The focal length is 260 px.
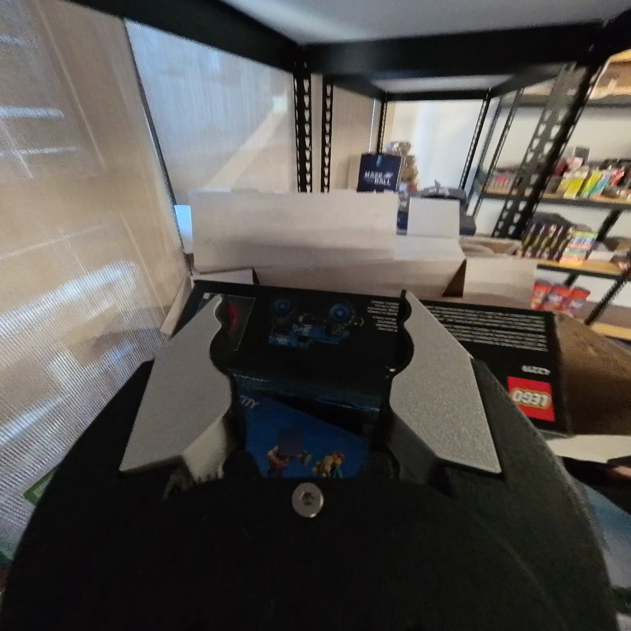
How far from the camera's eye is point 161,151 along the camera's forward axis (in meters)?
0.46

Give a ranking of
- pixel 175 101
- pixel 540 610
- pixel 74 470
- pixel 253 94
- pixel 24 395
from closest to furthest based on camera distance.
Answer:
pixel 540 610, pixel 74 470, pixel 24 395, pixel 175 101, pixel 253 94

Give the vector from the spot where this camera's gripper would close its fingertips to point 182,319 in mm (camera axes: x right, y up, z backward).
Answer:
(-111, -18, -69)

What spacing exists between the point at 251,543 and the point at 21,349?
1.310ft

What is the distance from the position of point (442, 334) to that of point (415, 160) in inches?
76.52

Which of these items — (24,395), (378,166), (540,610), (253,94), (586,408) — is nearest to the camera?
(540,610)

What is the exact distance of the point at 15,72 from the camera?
9.29 inches

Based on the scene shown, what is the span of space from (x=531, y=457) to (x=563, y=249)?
118.51 inches

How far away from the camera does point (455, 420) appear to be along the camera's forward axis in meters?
0.07

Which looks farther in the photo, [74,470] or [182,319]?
[182,319]

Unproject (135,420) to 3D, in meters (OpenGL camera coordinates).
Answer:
(-0.047, -0.027, -0.069)

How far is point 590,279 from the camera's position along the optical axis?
268.1 centimetres

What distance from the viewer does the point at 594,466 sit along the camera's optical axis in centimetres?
15.3

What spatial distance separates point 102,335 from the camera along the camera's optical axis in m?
0.37

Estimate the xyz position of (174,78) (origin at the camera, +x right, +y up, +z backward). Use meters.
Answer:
(-0.232, 0.391, -0.436)

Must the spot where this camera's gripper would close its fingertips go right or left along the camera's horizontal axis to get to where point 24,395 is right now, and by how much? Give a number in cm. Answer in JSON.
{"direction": "left", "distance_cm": 33.2}

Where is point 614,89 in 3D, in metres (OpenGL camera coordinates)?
(1.810, 1.369, -1.601)

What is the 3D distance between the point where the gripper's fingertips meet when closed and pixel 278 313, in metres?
0.06

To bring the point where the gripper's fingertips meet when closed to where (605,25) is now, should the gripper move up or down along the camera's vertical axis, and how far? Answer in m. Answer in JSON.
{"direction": "up", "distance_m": 0.490}

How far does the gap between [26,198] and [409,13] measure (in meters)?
0.60

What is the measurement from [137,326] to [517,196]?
886 millimetres

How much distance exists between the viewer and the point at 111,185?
12.81 inches

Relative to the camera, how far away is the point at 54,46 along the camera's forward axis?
0.25 metres

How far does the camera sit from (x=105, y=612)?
38 mm

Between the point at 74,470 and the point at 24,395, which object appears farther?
the point at 24,395

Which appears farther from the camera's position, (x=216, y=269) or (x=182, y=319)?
(x=216, y=269)

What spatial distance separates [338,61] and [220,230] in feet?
1.81
